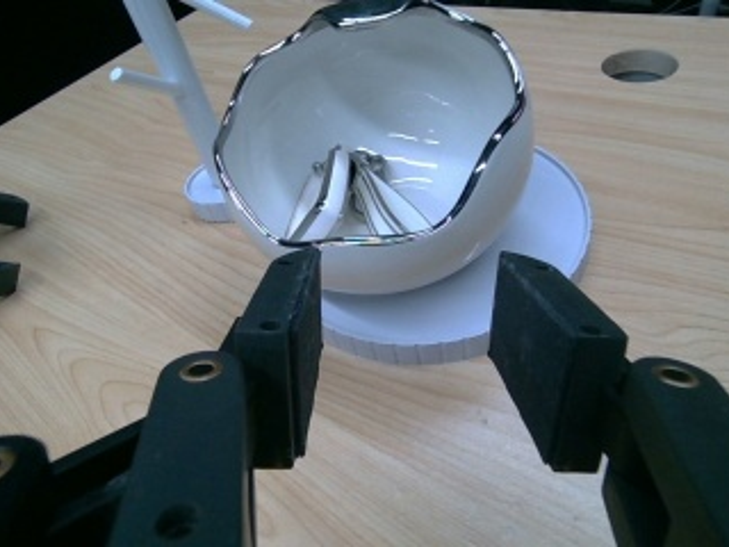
* **the spot at pixel [632, 429] depth value (inches):** 2.7
* **which farther the spot at pixel [133, 55] vs the spot at pixel [484, 472]:** spot at pixel [133, 55]
* **sensor-to-spot at pixel [406, 511] distance (inches):** 7.1
* **camera range to the spot at pixel [55, 258] (inches):** 13.1
* **measured distance the spot at pixel [133, 55] to the spot at pixel [632, 429] (inches):** 25.9
